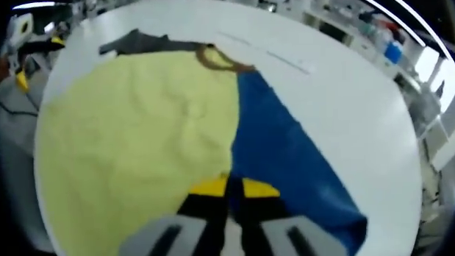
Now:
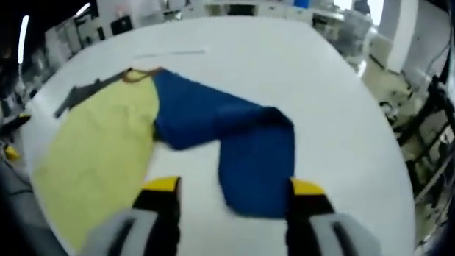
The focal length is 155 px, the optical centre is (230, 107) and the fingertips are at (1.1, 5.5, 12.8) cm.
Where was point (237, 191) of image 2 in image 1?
out of view
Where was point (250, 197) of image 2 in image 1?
out of view
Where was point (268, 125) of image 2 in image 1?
[348, 231]
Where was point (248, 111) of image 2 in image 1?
[346, 212]
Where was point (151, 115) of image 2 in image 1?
[220, 142]
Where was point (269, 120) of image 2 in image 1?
[353, 228]
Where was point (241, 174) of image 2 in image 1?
out of view
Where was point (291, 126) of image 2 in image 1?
[362, 239]
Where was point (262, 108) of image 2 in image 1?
[358, 216]
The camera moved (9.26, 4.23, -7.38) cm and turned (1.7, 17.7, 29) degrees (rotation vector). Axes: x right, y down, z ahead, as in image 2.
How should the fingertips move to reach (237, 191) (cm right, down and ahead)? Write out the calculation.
In image 1: out of view, so can't triangulate
Depth ≈ 14.4 cm
Right of the camera ≈ 0.6 cm
Down from the camera ≈ 8.7 cm
Offset = (right, down, depth) − fingertips = (0.6, 8.7, 14.4) − (1.1, 5.5, 12.8) = (-0.5, 3.2, 1.6) cm
Is that point where the fingertips would close? no
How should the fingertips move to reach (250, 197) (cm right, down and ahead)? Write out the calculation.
In image 1: out of view, so can't triangulate
Depth ≈ 13.8 cm
Right of the camera ≈ 2.0 cm
Down from the camera ≈ 9.2 cm
Offset = (right, down, depth) − fingertips = (2.0, 9.2, 13.8) − (1.1, 5.5, 12.8) = (0.9, 3.7, 1.0) cm
Is that point where the fingertips would close? no
